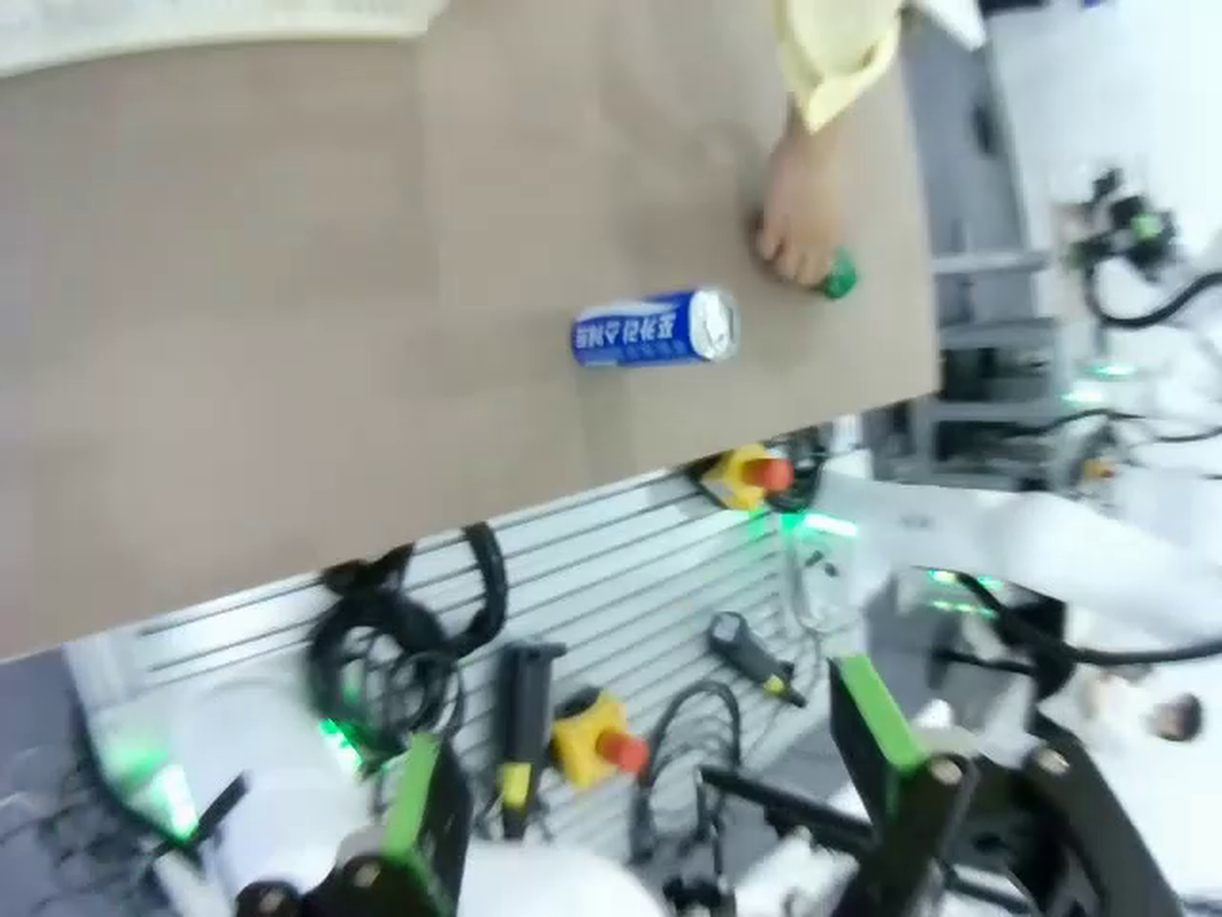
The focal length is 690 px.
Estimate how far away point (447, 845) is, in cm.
11.0
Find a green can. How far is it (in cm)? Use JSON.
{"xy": [835, 277], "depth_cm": 70.5}
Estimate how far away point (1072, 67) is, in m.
2.886
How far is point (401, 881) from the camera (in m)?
0.089
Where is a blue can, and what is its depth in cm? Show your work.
Pixel: (655, 329)
Endpoints: (649, 298), (658, 366)
Size in the image = √((658 − 649)² + (366 − 298)²) = 69 px
Physical size ≈ 4.8 cm
Distance = focal length × physical size / size in the image = 690 × 4.8 / 69 = 48.0 cm
